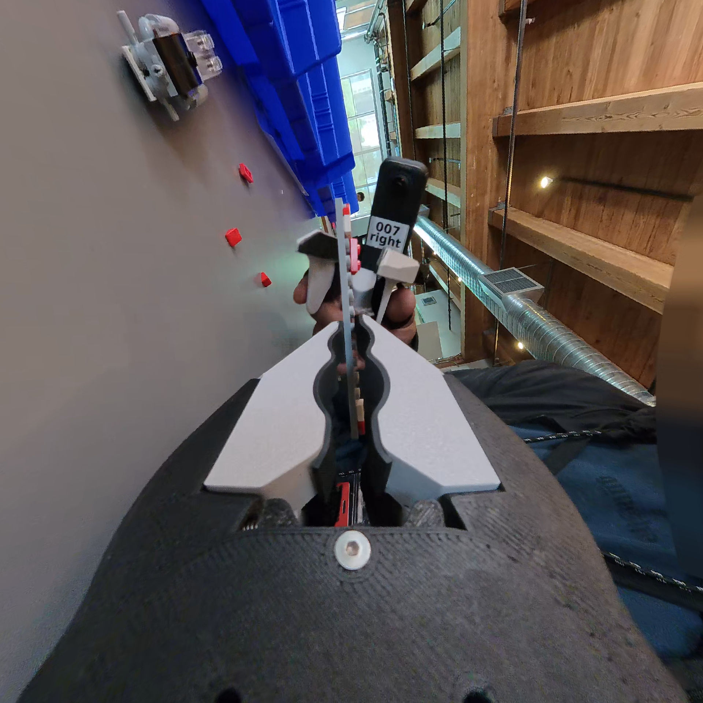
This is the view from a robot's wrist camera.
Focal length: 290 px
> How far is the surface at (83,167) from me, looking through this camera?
approx. 90 millimetres
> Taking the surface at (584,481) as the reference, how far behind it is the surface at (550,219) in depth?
approx. 3493 millimetres
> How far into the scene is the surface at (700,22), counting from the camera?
approx. 1999 millimetres
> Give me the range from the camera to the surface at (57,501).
approx. 65 millimetres
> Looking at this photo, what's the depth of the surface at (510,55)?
approx. 3716 millimetres
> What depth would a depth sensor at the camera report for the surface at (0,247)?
approx. 65 millimetres
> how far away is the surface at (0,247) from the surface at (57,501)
approx. 58 millimetres
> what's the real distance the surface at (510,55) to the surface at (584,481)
approx. 5460 millimetres
